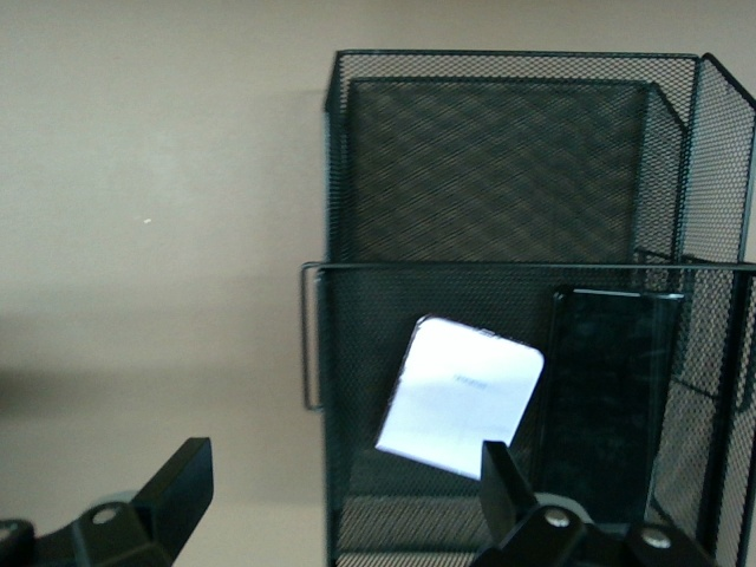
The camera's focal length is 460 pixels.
In comparison with the pale phone seen at [460, 396], is the long black phone seen at [603, 402] positioned left or right in the photo? right
With the gripper camera view in mind, would the pale phone seen at [460, 396] be wider than 3 centimetres? yes
